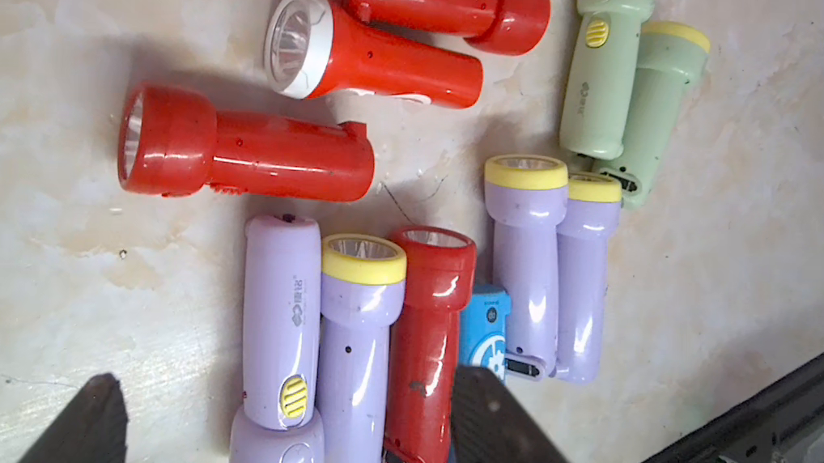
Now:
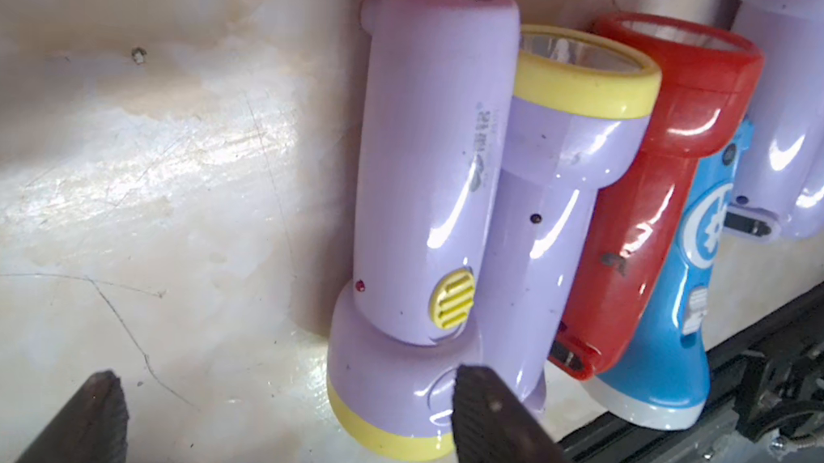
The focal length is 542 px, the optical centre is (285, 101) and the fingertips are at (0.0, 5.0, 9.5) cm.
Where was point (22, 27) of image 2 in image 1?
[67, 240]
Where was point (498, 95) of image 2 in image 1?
[308, 272]
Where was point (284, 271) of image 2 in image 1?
[203, 393]
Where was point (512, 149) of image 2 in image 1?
[326, 304]
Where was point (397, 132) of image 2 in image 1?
[256, 294]
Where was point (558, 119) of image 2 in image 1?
[345, 285]
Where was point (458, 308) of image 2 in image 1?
[297, 402]
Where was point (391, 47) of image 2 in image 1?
[253, 247]
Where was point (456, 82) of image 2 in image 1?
[281, 265]
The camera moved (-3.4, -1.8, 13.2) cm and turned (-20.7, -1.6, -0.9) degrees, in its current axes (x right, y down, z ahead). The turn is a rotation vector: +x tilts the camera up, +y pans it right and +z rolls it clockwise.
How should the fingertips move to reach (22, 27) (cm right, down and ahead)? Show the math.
Same point in image 1: (67, 240)
Lens distortion: small
Without the rotation = (67, 240) rotated by (20.7, 1.6, 0.9) degrees = (89, 37)
Parallax in x = 89 - 22 = 67 px
Pixels from centre = 89 - 285 = -196 px
Depth = (focal length × move right - pixels from centre × move ahead) / parallax = (542 × (-3.4) - (-196) × 13.2) / 67 = (-1842.8 - (-2587.2)) / 67 = 744.4 / 67 = 11.1 cm
Right of the camera = (x - centre x) × depth / focal length = (22 - 285) × 11.1 / 542 = -5.4 cm
Down from the camera = (y - centre y) × depth / focal length = (27 - 101) × 11.1 / 542 = -1.5 cm
From the fingertips = (right, down, depth) - fingertips = (-5.4, -1.5, 11.1) - (0.0, 5.0, 9.5) = (-5.4, -6.5, 1.6) cm
Is that point where the fingertips would close? no
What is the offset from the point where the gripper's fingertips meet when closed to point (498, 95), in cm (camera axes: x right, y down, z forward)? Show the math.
Same point in image 1: (308, 272)
Lens distortion: small
Without the rotation = (308, 272) rotated by (20.7, 1.6, 0.9) degrees = (321, 71)
Parallax in x = 321 - 498 = -177 px
Pixels from centre = 321 - 285 = 36 px
Depth = (focal length × move right - pixels from centre × move ahead) / parallax = (542 × (-3.4) - 36 × 13.2) / (-177) = (-1842.8 - 475.2) / (-177) = -2318 / (-177) = 13.1 cm
Right of the camera = (x - centre x) × depth / focal length = (498 - 285) × 13.1 / 542 = 5.1 cm
Down from the camera = (y - centre y) × depth / focal length = (95 - 101) × 13.1 / 542 = -0.1 cm
From the fingertips = (right, down, depth) - fingertips = (5.1, -0.1, 13.1) - (0.0, 5.0, 9.5) = (5.1, -5.1, 3.6) cm
Is that point where the fingertips would close? no
